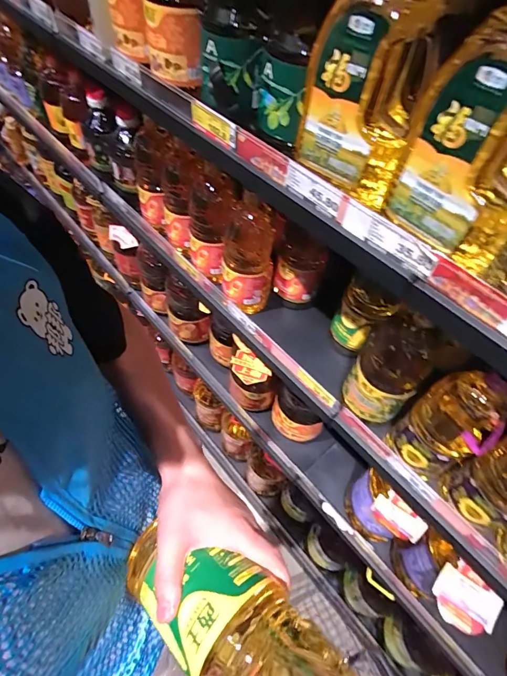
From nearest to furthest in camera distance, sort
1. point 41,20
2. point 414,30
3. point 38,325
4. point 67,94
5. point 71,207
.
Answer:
point 38,325, point 414,30, point 41,20, point 67,94, point 71,207

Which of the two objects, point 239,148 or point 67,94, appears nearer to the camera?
point 239,148

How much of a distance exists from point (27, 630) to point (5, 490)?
0.274 feet

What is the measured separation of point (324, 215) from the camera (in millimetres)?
482

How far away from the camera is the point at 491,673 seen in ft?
2.696

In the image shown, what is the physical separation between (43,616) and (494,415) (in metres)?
0.543

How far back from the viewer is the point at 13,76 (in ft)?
3.825

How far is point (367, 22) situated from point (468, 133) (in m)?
0.147

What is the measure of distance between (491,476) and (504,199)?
1.320 feet

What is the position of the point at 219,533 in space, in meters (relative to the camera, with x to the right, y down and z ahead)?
(-0.033, 0.187, 0.359)

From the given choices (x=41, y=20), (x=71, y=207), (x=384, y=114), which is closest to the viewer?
(x=384, y=114)

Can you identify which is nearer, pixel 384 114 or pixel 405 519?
pixel 384 114

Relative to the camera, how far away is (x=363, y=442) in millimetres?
691

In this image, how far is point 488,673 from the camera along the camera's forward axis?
822mm

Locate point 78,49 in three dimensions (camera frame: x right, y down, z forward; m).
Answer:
(-0.342, -0.564, 0.735)

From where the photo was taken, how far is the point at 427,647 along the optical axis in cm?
96.6

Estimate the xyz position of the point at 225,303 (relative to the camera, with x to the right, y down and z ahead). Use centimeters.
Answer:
(-6.3, -7.9, 85.8)

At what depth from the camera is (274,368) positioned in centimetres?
80.1

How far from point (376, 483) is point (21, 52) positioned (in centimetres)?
150.1

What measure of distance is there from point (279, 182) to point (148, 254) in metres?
0.721

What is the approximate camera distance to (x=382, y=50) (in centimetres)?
37.9

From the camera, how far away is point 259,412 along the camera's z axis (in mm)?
1160

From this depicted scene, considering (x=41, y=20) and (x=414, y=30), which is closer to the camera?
(x=414, y=30)
